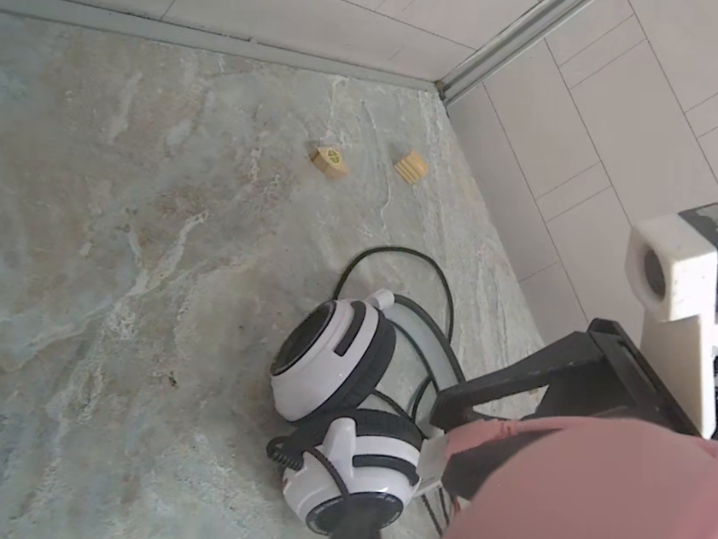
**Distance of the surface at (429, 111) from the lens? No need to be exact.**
0.82 m

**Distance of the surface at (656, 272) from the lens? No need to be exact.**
0.21 m

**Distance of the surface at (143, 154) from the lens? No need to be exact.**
0.50 m

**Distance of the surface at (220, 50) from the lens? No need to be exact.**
0.59 m

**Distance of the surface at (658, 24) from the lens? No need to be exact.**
0.69 m

